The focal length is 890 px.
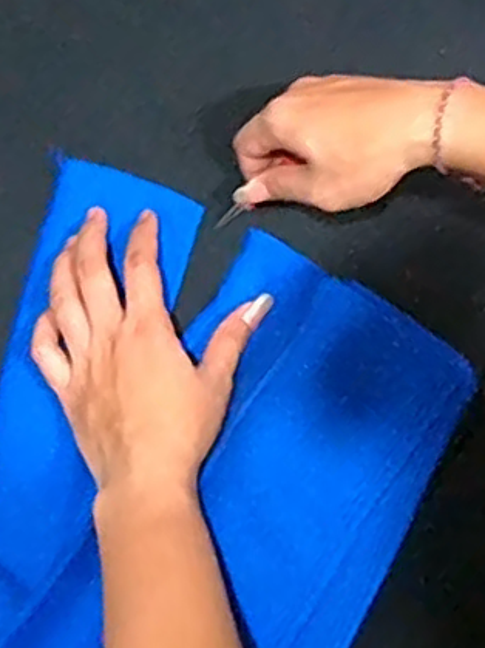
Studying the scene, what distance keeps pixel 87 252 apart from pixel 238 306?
0.101 m

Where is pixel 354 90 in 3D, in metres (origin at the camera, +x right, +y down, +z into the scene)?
(0.063, -0.132, 0.488)

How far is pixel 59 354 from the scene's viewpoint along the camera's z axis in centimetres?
54.2

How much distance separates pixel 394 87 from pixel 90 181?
209 mm

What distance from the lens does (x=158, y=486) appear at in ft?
1.563

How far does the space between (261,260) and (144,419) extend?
0.434ft

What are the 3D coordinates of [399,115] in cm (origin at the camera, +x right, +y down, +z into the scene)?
(8.4, -11.2, 46.5)

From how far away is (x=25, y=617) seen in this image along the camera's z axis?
58.9 cm

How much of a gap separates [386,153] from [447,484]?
198mm

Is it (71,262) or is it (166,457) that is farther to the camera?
(71,262)

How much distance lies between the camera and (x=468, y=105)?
1.458ft

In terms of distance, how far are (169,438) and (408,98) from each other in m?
0.226

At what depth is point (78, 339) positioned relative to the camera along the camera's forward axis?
1.760ft

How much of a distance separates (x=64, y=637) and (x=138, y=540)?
0.593 ft

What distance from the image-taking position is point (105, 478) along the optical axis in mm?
498

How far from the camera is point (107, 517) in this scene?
0.479 meters

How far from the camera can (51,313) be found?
21.52 inches

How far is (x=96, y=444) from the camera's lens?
0.520m

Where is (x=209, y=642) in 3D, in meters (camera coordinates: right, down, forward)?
(-0.015, 0.144, 0.428)
